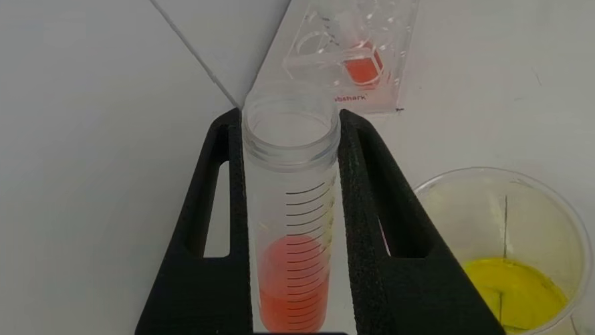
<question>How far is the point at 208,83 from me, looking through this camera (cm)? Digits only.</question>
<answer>45</answer>
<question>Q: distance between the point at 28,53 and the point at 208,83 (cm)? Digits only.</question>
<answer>19</answer>
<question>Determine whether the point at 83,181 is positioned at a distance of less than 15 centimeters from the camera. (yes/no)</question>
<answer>no</answer>
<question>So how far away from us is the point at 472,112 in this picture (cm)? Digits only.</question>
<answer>37</answer>
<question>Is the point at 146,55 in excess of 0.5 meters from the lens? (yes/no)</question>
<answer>no</answer>
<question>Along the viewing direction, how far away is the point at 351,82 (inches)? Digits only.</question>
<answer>15</answer>
